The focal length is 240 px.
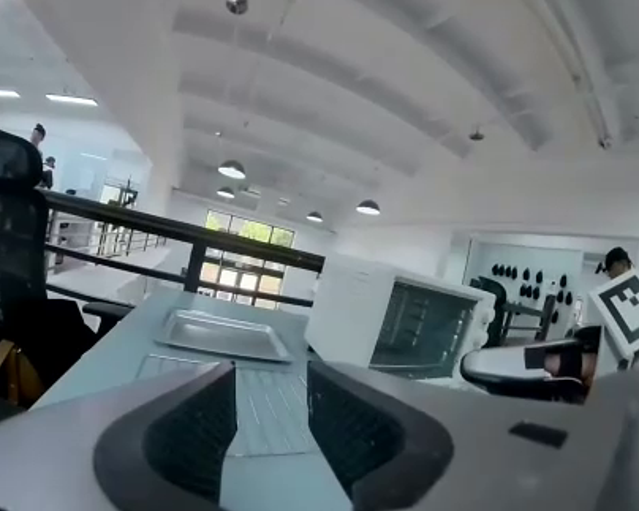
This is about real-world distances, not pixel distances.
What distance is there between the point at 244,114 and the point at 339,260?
4591 mm

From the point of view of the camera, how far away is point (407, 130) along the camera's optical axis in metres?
4.175

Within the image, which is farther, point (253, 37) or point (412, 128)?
point (412, 128)

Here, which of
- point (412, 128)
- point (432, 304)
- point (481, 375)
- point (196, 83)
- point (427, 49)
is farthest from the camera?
point (412, 128)

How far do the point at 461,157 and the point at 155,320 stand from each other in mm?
5804

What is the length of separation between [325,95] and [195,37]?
2.216 meters

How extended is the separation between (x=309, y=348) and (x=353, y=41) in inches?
140.20

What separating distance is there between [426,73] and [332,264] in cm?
364.3

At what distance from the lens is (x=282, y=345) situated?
58.2cm

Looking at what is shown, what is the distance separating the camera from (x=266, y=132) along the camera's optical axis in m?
4.464

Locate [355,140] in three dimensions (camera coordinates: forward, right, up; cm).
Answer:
(463.9, 78.0, 233.2)

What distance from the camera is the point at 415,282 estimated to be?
1.559ft

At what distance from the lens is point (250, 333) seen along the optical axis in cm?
63.4

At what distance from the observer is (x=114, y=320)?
606 millimetres

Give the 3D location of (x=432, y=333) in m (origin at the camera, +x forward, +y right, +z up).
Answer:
(0.695, 0.343, -0.230)

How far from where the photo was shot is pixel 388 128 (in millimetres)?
4220

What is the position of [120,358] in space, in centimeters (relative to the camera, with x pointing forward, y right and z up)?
(31.0, -33.6, -18.7)

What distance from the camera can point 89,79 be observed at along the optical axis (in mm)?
1321

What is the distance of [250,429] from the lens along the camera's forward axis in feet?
0.951

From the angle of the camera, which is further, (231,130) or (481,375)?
(231,130)

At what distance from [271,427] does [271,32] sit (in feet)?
12.589

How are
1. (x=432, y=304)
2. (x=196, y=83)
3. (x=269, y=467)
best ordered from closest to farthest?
(x=269, y=467)
(x=432, y=304)
(x=196, y=83)
